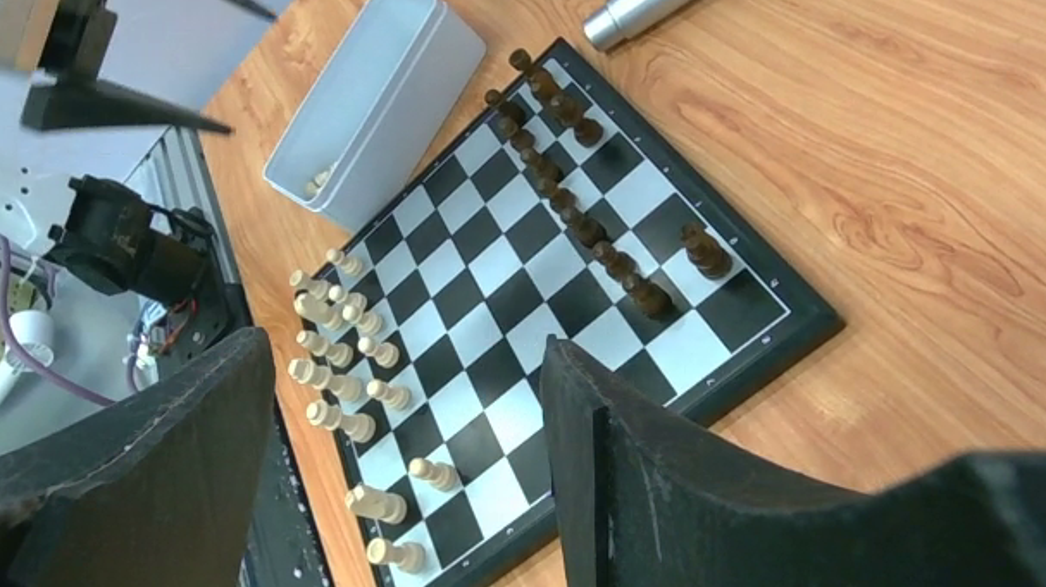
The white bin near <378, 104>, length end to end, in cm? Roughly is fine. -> Best guess, 18 centimeters.
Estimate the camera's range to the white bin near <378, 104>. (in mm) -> 548 millimeters, roughly.
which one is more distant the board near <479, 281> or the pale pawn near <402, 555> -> I think the board.
